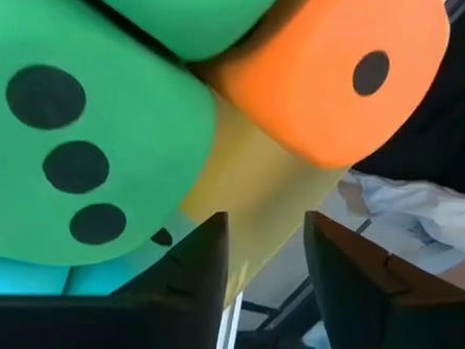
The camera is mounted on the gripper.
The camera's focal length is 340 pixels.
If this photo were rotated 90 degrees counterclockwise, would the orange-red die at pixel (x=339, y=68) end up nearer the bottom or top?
Top.
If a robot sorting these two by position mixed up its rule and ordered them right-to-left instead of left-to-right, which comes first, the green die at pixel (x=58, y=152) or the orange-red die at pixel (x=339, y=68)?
The orange-red die.
